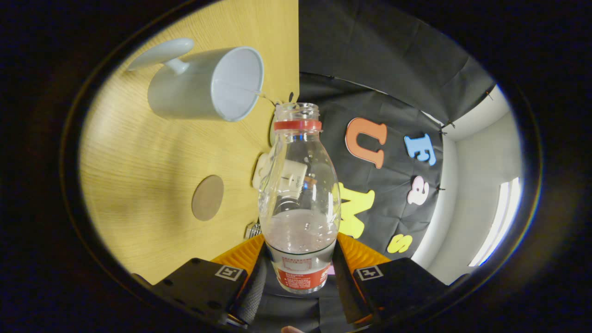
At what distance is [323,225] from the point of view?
9.5 cm

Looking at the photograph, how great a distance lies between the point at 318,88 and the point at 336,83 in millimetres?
156

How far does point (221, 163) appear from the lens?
325 millimetres

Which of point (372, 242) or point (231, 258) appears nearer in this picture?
point (231, 258)

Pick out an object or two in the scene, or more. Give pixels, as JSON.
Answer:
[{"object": "light wooden table", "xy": [138, 175]}]

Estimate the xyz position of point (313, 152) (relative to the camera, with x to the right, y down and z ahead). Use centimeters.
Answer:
(0.8, -1.5, 9.5)

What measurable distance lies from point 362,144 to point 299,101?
0.500 m

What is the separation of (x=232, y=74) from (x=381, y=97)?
1198 mm

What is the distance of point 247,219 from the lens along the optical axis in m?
0.585

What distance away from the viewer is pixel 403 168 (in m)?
0.907

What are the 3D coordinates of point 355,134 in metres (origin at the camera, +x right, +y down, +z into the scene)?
(0.341, -0.270, 0.868)

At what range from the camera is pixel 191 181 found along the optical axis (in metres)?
0.232

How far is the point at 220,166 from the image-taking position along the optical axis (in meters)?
0.323

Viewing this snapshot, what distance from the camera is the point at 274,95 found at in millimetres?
489

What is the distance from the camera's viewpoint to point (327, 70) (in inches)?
31.20

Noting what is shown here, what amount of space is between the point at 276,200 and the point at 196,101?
8.8cm

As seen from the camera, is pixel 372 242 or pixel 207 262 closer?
pixel 207 262

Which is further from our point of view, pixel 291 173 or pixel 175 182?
pixel 175 182
